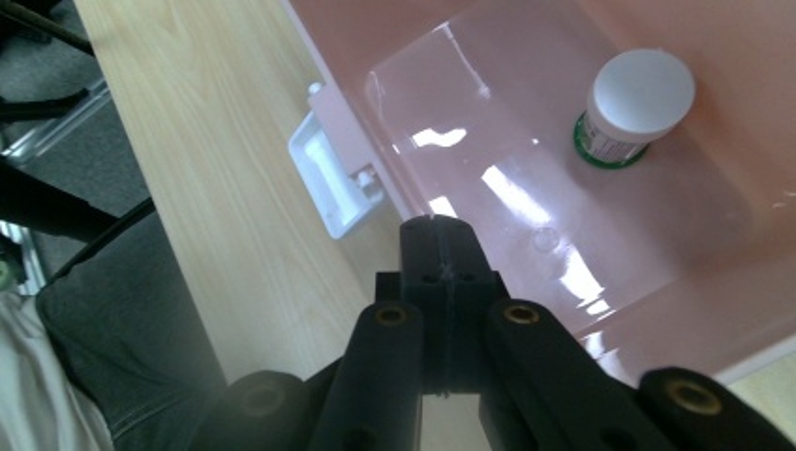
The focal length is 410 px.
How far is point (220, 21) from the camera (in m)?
0.317
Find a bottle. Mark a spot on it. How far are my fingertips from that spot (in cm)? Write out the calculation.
Where the fingertips would meet: pixel (429, 248), depth ≈ 11.2 cm
Bottle: pixel (642, 91), depth ≈ 17.8 cm
Ahead = object depth - fingertip depth = 17.8 - 11.2 = 6.6 cm
Right of the fingertips ≈ 9.9 cm
Down from the fingertips ≈ -6.5 cm
Straight-line distance = √(ahead² + right² + down²) = √(6.6² + 9.9² + (-6.5)²) = 13.6 cm
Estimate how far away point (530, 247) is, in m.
0.228
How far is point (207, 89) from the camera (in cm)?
30.7
